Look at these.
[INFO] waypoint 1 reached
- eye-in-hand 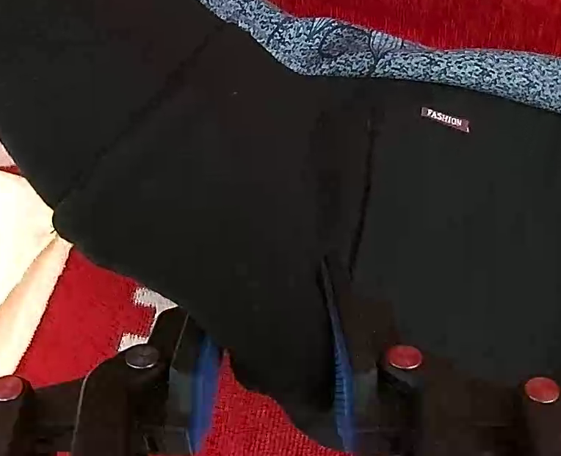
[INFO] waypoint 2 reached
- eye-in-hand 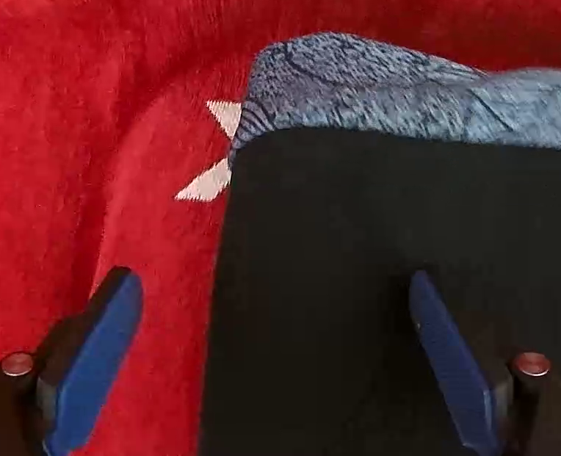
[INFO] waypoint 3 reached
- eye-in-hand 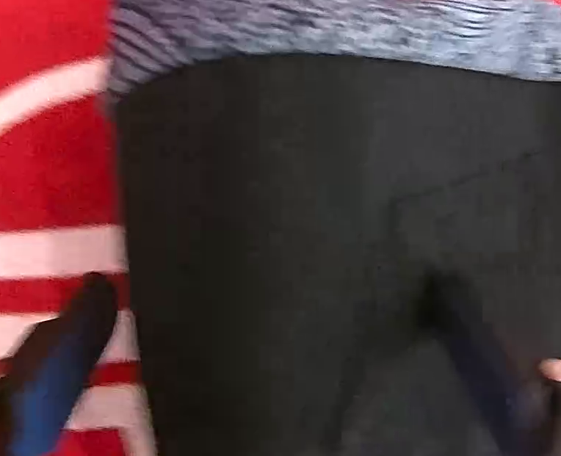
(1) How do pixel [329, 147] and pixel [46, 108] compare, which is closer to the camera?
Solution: Pixel [329, 147]
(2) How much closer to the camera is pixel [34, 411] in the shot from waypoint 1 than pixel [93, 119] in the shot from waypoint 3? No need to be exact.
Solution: 8 centimetres
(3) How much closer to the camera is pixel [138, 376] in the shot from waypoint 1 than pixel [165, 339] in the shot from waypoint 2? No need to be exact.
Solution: 11 centimetres
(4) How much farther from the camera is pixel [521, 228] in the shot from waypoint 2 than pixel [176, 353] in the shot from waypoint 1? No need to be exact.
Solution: 3 centimetres
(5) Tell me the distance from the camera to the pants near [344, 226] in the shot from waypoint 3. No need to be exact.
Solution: About 11 centimetres
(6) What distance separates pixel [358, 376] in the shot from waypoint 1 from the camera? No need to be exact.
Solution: About 8 centimetres
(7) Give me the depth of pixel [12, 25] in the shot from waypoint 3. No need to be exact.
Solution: About 14 centimetres
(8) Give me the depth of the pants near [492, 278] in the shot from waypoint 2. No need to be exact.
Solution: About 11 centimetres
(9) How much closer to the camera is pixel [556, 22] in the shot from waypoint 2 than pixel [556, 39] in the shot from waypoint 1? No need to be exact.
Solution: 5 centimetres
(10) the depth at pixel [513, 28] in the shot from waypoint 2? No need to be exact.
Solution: About 15 centimetres
